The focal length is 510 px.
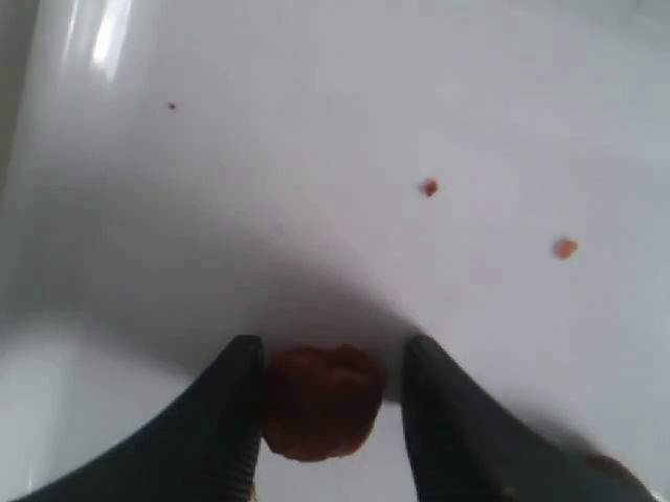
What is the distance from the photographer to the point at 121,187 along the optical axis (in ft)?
0.39

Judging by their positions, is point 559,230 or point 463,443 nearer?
point 463,443

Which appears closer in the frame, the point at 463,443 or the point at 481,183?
the point at 463,443

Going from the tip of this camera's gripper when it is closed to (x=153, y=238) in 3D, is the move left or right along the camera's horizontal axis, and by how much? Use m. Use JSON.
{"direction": "left", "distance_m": 0.042}

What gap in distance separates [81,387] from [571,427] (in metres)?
0.12

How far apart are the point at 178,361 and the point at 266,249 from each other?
0.04 m

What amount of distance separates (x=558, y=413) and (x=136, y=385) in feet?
0.34

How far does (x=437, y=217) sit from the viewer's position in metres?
0.12

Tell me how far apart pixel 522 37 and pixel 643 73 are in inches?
1.00

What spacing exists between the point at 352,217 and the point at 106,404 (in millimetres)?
81

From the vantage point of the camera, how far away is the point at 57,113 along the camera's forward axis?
11.2cm

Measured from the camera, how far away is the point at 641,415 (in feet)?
0.41

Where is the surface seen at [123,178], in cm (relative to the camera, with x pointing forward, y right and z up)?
(11.9, -4.8, 1.2)

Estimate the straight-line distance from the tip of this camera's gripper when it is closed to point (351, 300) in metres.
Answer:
0.02

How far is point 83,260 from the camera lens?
0.406ft

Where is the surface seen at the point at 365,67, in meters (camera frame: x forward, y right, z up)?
(0.109, 0.007, 0.034)

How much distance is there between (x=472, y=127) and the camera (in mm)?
110

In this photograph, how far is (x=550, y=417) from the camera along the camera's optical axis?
0.417ft

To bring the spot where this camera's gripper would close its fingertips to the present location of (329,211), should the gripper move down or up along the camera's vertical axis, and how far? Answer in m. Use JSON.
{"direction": "up", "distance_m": 0.036}

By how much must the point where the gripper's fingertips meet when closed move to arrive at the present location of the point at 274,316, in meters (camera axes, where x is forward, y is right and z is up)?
(0.005, -0.014, 0.011)

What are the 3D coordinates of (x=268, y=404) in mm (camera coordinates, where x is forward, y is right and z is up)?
(113, -14, -38)

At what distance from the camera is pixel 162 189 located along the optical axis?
0.391 ft

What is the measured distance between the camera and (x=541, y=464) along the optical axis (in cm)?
7.0

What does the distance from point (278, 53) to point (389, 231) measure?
0.05 meters
